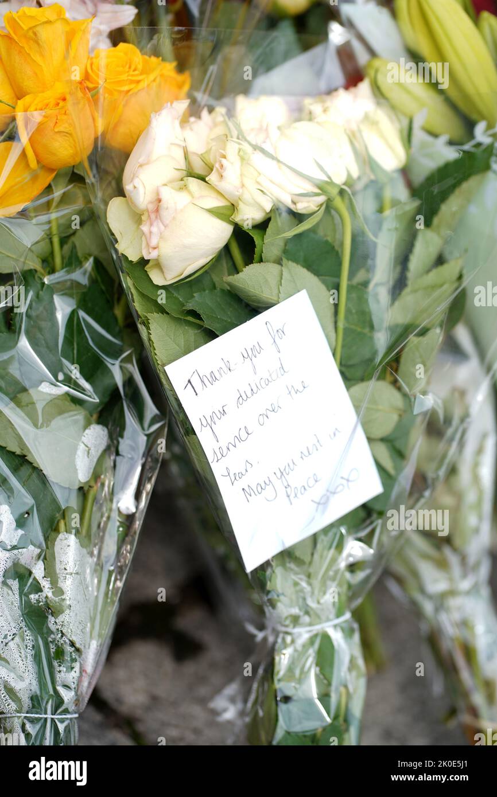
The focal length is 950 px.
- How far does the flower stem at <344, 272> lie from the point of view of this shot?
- 51 centimeters
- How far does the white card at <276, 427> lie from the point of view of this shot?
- 51 centimeters
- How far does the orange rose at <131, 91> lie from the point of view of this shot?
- 49 centimeters
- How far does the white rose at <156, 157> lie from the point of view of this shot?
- 48 centimeters
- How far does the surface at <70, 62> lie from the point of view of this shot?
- 48 centimeters
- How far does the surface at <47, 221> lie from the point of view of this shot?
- 51 centimeters
